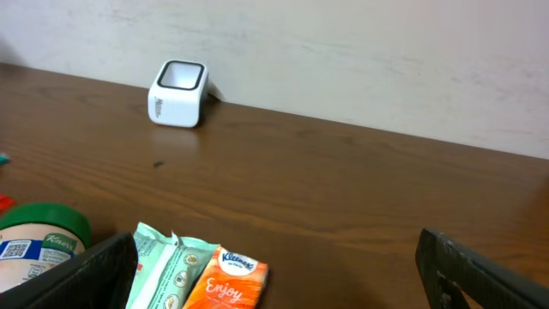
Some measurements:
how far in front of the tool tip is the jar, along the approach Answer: 93 mm
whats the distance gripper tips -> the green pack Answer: 176 mm
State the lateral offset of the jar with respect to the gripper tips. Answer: left 172 mm
